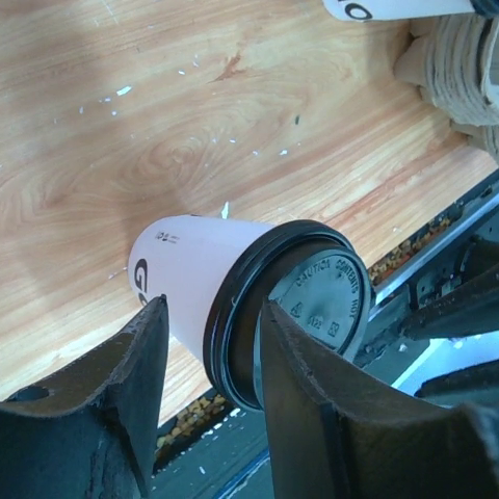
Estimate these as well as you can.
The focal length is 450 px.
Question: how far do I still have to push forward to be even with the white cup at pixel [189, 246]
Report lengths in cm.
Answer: Measured along the approach axis, the fingertips are short of the white cup at pixel [189, 246] by 5.9 cm.

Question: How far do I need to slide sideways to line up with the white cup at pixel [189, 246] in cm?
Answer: Laterally, the white cup at pixel [189, 246] lies away from the gripper tips by 1.3 cm left.

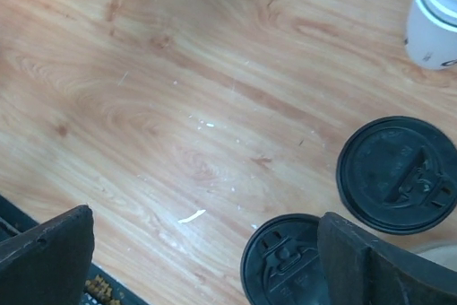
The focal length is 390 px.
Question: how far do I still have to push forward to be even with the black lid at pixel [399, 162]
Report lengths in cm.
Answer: Measured along the approach axis, the fingertips are short of the black lid at pixel [399, 162] by 10.2 cm.

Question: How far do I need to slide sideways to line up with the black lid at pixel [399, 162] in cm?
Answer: Laterally, the black lid at pixel [399, 162] lies away from the gripper tips by 13.7 cm right.

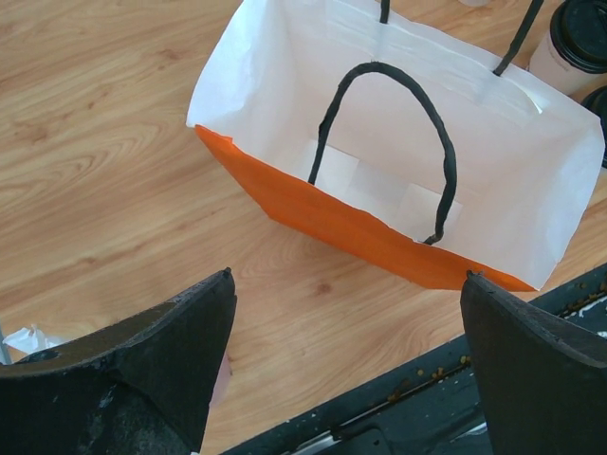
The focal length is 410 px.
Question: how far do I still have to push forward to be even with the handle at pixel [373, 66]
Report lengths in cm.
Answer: Measured along the approach axis, the fingertips are short of the handle at pixel [373, 66] by 18.8 cm.

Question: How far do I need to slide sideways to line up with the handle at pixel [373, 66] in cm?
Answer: Laterally, the handle at pixel [373, 66] lies away from the gripper tips by 1.6 cm right.

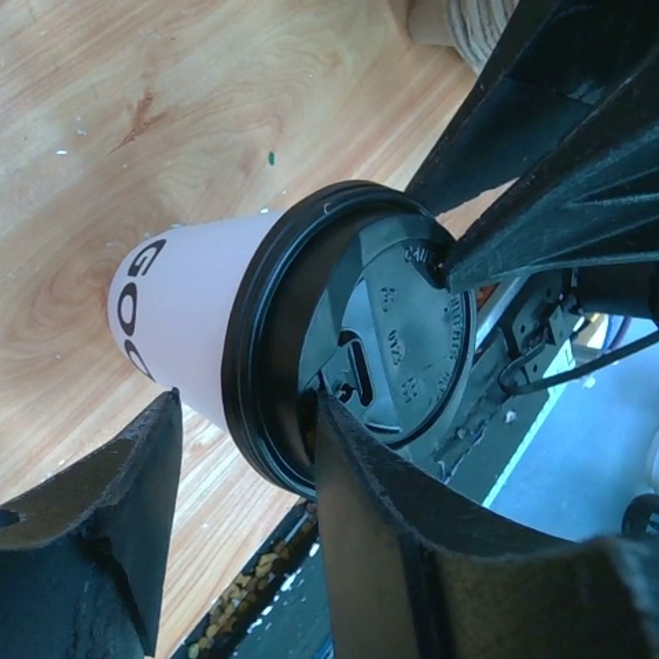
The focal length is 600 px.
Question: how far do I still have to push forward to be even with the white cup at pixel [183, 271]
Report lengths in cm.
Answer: Measured along the approach axis, the fingertips are short of the white cup at pixel [183, 271] by 5.2 cm.

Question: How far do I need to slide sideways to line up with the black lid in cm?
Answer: Laterally, the black lid lies away from the gripper tips by 2.6 cm right.

